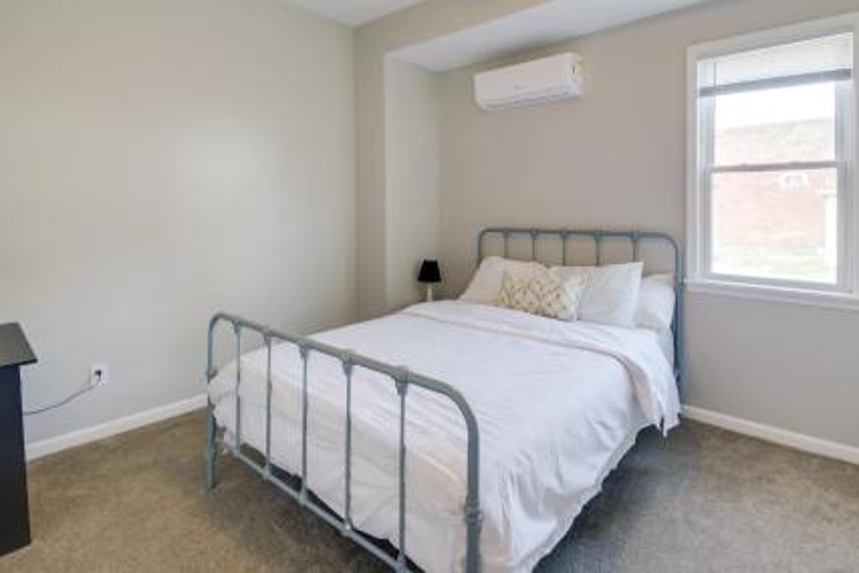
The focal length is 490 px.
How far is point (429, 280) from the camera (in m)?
3.916
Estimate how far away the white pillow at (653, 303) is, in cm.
279.9
